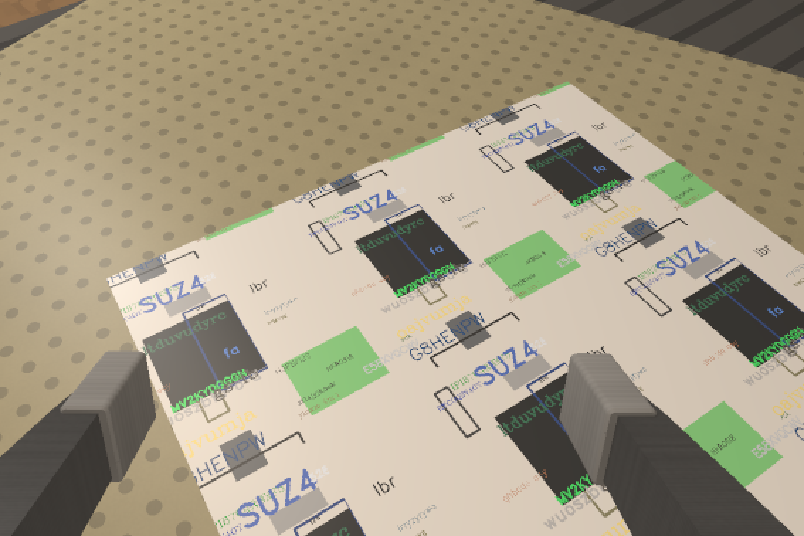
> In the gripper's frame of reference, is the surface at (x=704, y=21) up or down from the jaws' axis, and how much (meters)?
up 0.073
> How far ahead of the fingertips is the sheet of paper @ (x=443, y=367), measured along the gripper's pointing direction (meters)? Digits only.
0.050
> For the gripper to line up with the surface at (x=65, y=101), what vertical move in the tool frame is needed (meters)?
up 0.041
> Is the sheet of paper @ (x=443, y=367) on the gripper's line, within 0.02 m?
No
